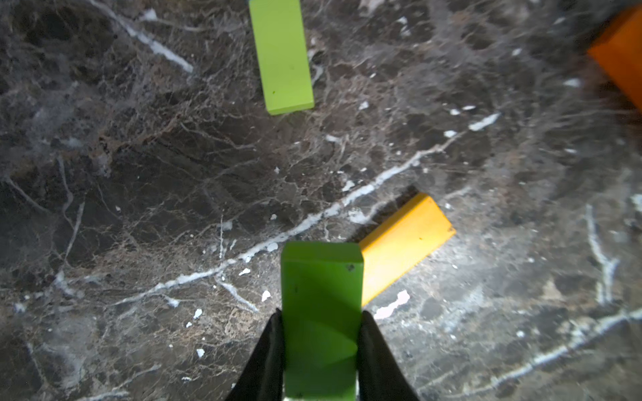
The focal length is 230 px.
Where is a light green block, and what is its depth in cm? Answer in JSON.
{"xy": [277, 20], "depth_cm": 13.2}
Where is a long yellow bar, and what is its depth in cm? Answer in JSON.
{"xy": [418, 229], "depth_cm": 14.3}
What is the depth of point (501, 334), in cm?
16.5
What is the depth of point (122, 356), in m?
0.178
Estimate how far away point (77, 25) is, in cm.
15.0
